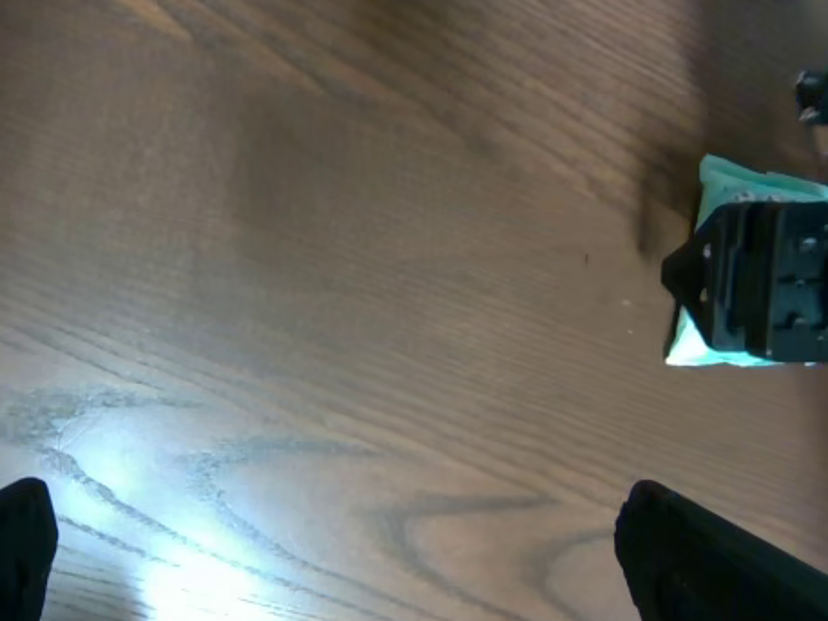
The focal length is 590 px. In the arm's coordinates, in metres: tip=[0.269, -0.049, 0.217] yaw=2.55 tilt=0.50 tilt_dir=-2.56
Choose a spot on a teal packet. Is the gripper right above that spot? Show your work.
Teal packet: pixel (732, 183)
Going straight down, the gripper lands at: (246, 366)
Error right in the picture ~ 0.285 m
Error up in the picture ~ 0.111 m
Picture right, in the arm's axes = (cos(yaw), sin(yaw)) = (cos(2.55), sin(2.55)) = (-0.830, 0.558)
Picture up, in the arm's axes = (-sin(yaw), cos(yaw)) = (-0.558, -0.830)
Move = error right * picture right + error up * picture up = 0.285 * (-0.830, 0.558) + 0.111 * (-0.558, -0.830) = (-0.298, 0.067) m
Goal = tip + move = (0.269, -0.049) + (-0.298, 0.067) = (-0.029, 0.018) m
Distance to move = sqrt((-0.298)**2 + 0.067**2) = 0.305 m
Lined up (within 0.02 m)? 0.305 >= 0.02, so no
